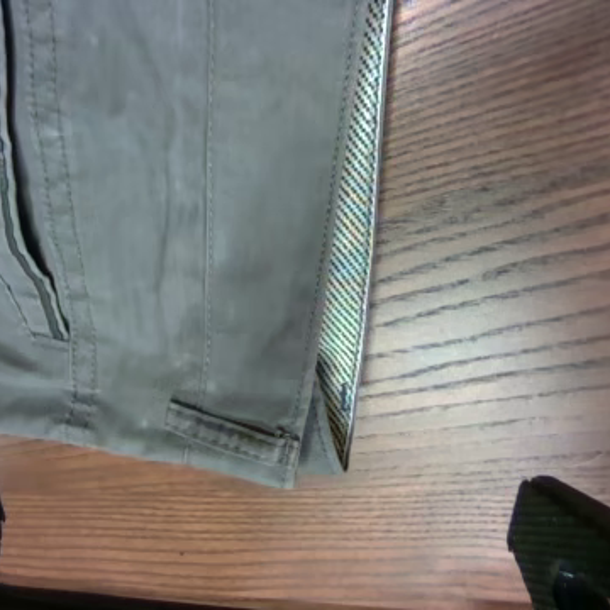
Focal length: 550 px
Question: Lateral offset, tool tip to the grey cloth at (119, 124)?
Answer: left 4.6 centimetres

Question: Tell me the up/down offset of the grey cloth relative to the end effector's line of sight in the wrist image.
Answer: up 5.0 centimetres

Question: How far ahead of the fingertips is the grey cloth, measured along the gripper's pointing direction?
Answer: 11.6 centimetres

